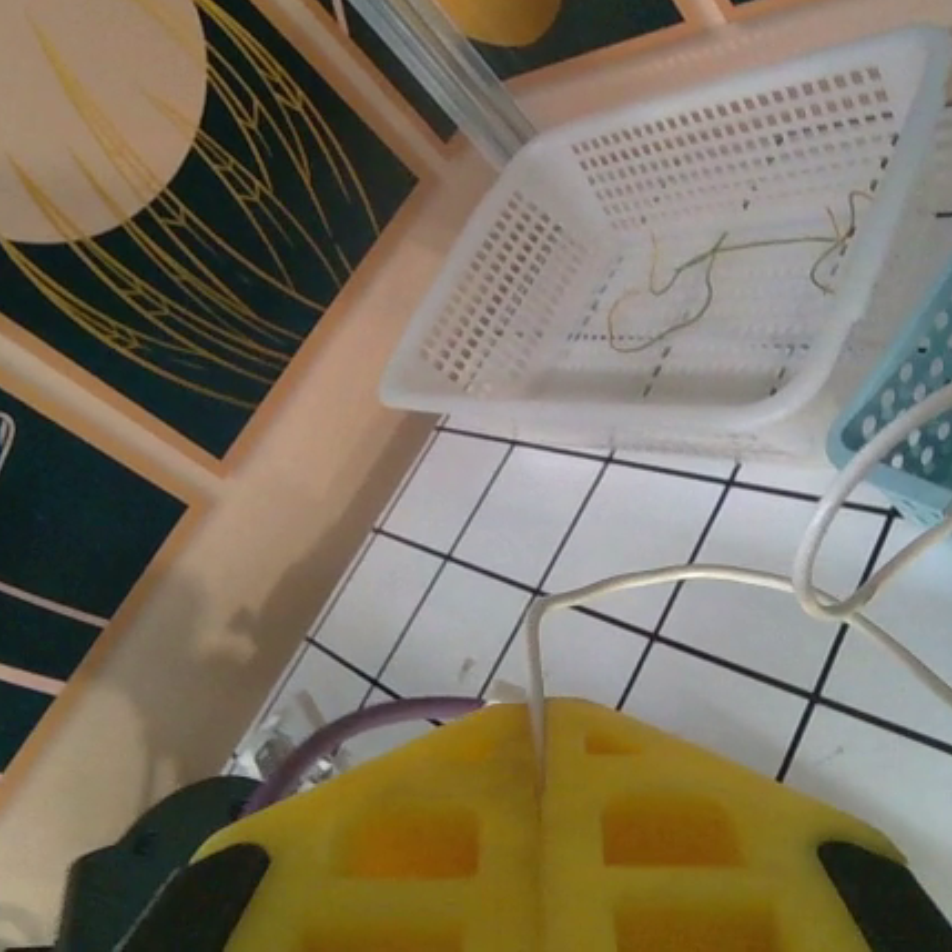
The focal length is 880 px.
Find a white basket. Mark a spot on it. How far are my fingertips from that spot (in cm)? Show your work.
Where the fingertips would meet: pixel (535, 752), depth ≈ 9.3 cm
White basket: pixel (746, 158), depth ≈ 59.6 cm
Ahead = object depth − fingertip depth = 59.6 − 9.3 = 50.3 cm
Right of the fingertips ≈ 15.5 cm
Down from the fingertips ≈ -21.9 cm
Straight-line distance = √(ahead² + right² + down²) = √(50.3² + 15.5² + (-21.9)²) = 57.0 cm
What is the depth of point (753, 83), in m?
0.546
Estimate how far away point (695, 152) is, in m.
0.614
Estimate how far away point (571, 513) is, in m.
0.579
